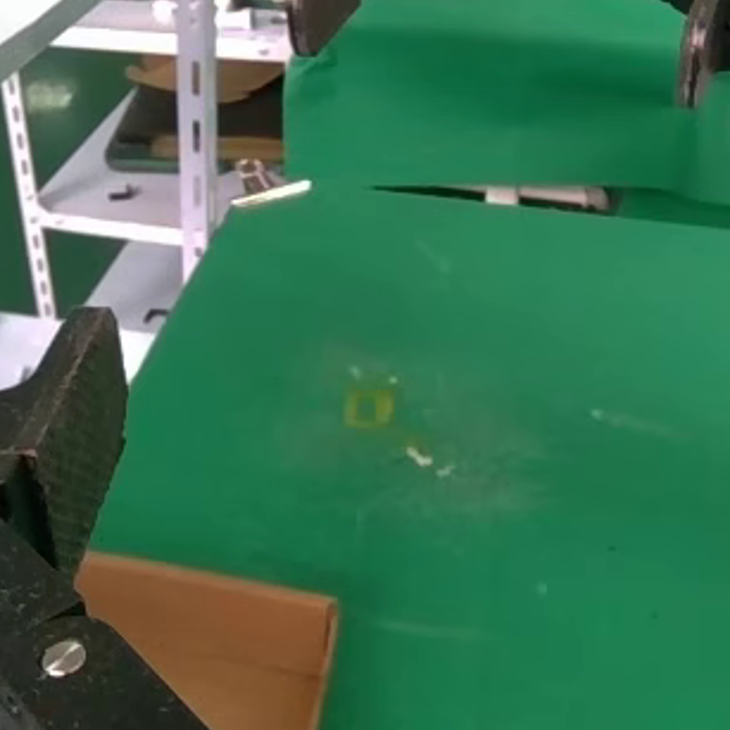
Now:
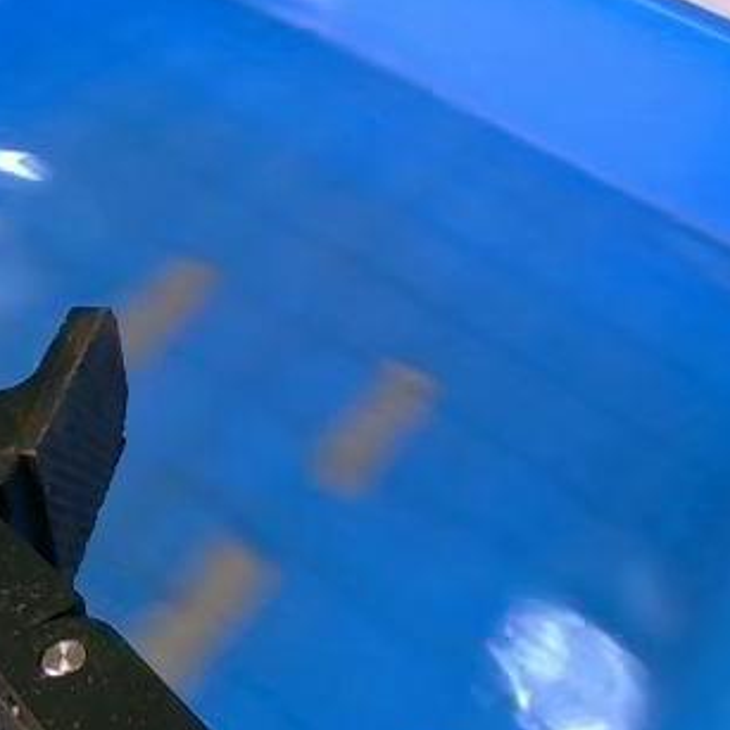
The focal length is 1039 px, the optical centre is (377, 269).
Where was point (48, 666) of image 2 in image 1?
on the gripper
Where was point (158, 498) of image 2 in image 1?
out of view
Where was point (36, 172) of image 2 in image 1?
out of view
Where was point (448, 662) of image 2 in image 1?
out of view
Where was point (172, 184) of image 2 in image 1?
out of view
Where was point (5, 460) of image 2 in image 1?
on the gripper
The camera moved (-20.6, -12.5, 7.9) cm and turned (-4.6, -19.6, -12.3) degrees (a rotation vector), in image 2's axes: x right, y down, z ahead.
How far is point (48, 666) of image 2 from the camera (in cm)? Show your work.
Same point in image 1: it moves with the camera, so can't triangulate
Estimated depth ≈ 8.6 cm
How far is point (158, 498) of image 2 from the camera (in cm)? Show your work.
Same point in image 1: out of view, so can't triangulate
Estimated depth ≈ 26.2 cm
